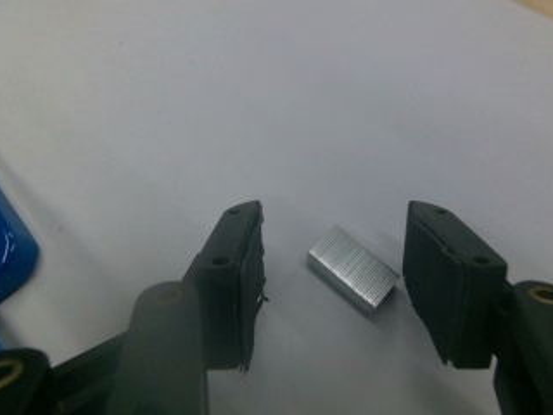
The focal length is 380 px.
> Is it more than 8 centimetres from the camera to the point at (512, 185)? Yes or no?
yes
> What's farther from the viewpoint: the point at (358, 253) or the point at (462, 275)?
point at (358, 253)
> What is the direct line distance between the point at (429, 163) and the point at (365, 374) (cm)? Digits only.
7.3
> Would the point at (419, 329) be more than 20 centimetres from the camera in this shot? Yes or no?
no
